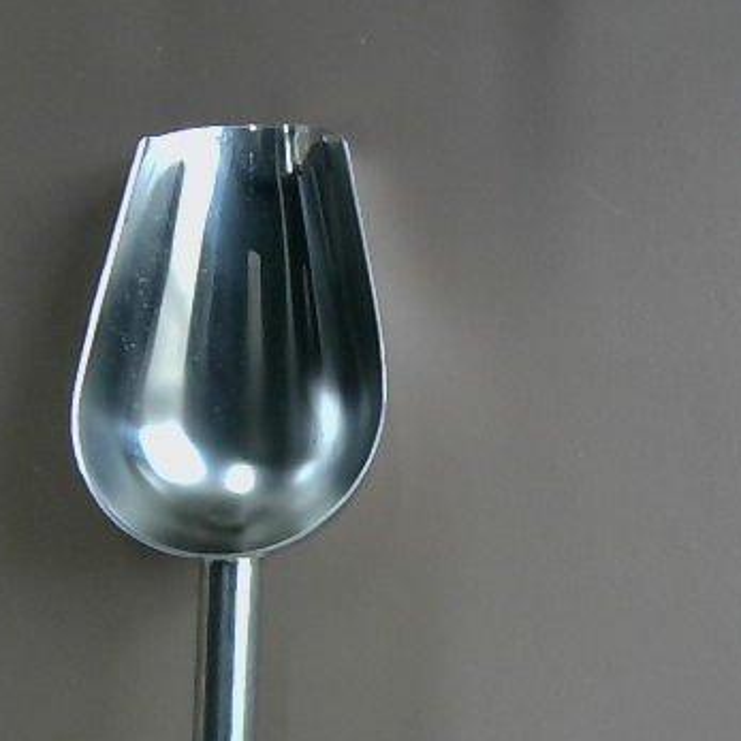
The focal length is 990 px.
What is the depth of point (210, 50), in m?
0.34
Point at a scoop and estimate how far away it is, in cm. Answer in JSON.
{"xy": [231, 372], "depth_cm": 31.4}
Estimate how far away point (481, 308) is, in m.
0.33
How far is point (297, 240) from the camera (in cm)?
31.9
